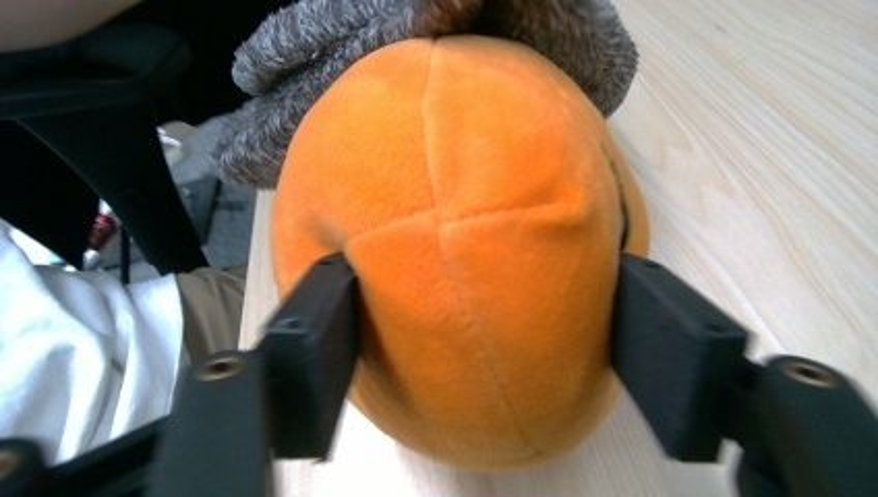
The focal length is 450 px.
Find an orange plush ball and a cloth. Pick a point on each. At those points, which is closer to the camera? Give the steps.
Orange plush ball: at (458, 181), depth: about 8.3 cm
Cloth: at (92, 355), depth: about 26.8 cm
Depths: 8.3 < 26.8
Answer: orange plush ball
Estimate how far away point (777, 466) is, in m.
0.058
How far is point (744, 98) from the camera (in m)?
0.273
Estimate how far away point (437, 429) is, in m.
0.091
